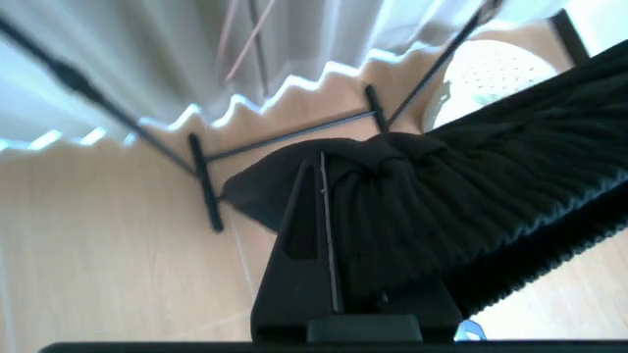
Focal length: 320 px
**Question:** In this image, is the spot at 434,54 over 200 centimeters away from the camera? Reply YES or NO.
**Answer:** NO

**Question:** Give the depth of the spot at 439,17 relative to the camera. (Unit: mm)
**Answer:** 1259

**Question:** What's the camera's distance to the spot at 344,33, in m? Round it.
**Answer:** 1.16

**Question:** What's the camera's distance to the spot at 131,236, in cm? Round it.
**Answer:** 120

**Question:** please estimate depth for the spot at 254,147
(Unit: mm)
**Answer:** 1304

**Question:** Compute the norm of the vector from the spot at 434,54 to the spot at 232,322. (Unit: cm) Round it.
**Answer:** 139

